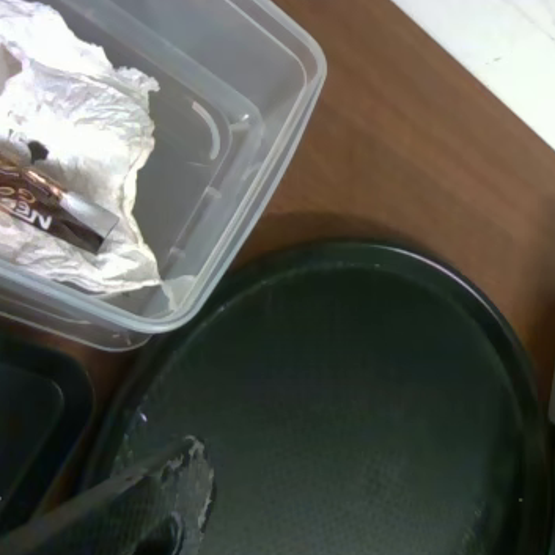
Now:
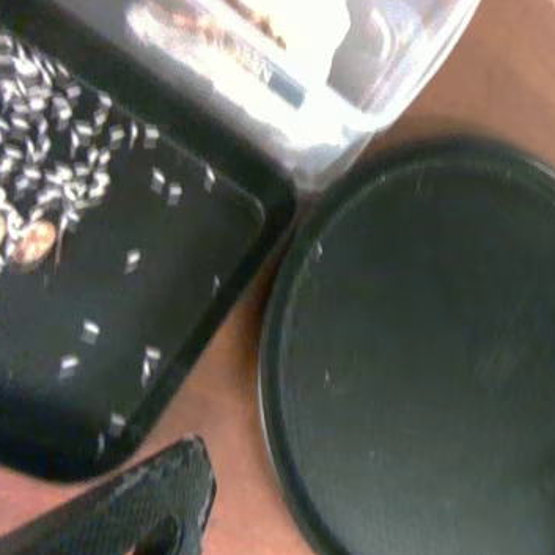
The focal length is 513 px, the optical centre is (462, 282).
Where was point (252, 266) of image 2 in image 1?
[51, 461]
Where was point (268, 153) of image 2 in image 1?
[62, 315]
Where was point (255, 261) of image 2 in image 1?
[56, 454]
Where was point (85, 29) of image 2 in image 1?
out of view
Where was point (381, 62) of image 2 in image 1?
[211, 166]
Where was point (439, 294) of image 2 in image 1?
[302, 424]
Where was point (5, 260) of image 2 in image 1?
out of view
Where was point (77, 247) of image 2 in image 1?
out of view
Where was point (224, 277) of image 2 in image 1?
[10, 486]
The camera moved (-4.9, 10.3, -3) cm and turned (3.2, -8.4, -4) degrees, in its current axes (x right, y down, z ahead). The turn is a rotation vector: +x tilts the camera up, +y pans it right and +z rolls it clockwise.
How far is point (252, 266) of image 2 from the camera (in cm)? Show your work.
Same point in image 1: (51, 461)
Lens distortion: too large to triangulate
Depth: about 31.0 cm
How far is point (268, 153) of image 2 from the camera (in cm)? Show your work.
Same point in image 1: (62, 315)
Lens distortion: too large to triangulate
Depth: about 32.6 cm
